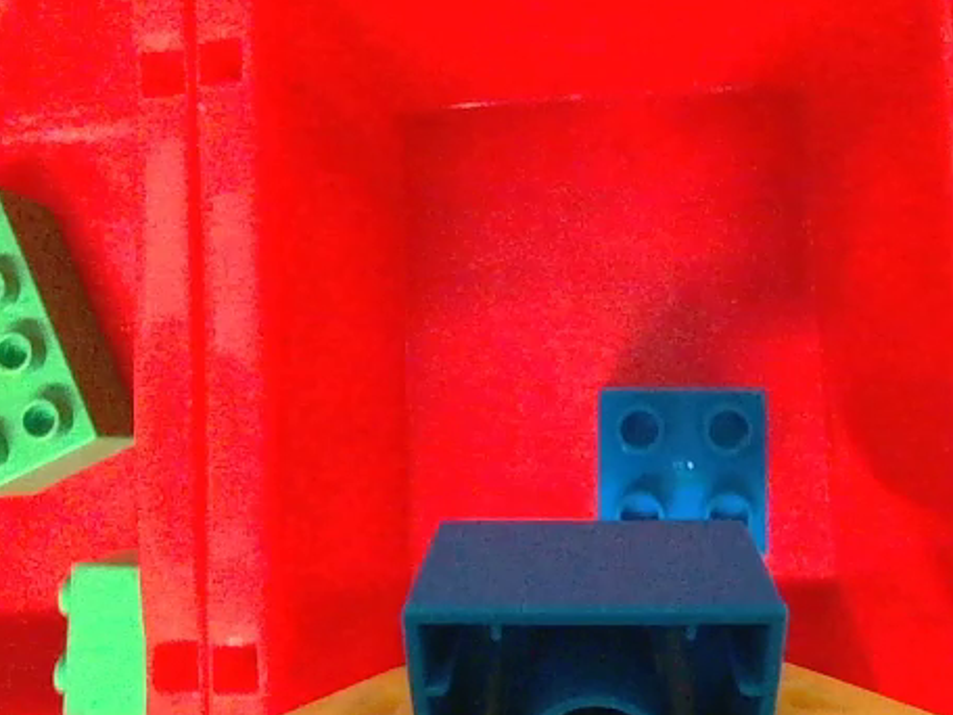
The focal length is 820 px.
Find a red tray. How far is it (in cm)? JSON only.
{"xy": [416, 170], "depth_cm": 19.5}
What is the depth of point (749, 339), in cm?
19.0
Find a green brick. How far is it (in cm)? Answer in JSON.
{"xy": [21, 383], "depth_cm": 17.7}
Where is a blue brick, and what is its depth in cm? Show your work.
Pixel: (598, 661)
Edges: (414, 708), (772, 708)
Apparent size = 772 - 414 = 358 px
True size ~ 2.9 cm
Distance from the camera = focal length * true size / apparent size = 820 * 2.9 / 358 = 6.6 cm
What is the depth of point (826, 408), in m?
0.188
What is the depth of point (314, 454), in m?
0.134
